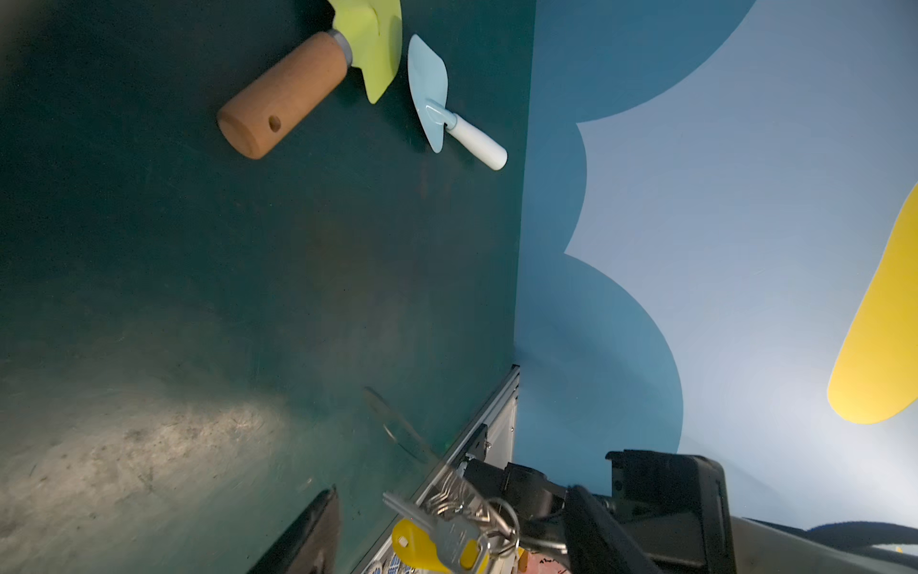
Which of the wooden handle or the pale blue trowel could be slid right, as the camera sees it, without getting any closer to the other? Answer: the pale blue trowel
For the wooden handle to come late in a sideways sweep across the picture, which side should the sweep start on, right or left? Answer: right
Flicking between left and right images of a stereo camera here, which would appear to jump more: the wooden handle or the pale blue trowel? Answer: the wooden handle
